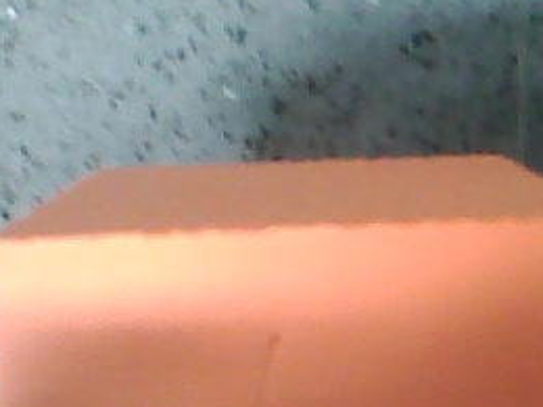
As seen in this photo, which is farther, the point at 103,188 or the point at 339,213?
the point at 103,188

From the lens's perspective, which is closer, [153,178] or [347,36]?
[153,178]

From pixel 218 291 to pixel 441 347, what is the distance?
0.021 meters

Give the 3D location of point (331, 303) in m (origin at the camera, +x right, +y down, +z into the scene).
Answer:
(0.006, 0.009, 0.096)

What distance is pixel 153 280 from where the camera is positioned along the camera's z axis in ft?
0.315

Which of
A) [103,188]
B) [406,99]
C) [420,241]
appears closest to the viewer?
[420,241]

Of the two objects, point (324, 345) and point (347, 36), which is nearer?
point (324, 345)

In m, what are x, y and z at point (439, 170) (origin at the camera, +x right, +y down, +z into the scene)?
(0.021, -0.004, 0.130)

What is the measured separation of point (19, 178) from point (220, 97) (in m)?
0.041

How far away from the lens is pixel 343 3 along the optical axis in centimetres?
18.0

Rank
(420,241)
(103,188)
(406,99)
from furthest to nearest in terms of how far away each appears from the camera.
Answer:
(406,99)
(103,188)
(420,241)

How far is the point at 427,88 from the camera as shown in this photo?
0.588 ft

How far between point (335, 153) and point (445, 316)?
9.0 centimetres

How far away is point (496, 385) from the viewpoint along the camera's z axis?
96 mm

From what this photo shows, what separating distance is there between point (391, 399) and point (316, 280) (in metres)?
0.013

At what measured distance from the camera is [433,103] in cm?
17.9

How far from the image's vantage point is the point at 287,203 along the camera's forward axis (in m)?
0.109

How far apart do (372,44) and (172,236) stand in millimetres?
94

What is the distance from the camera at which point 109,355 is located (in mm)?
97

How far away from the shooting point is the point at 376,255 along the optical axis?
0.095 meters

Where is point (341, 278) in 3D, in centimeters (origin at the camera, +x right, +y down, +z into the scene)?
(0.7, 0.7, 9.6)

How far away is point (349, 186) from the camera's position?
11.8 centimetres
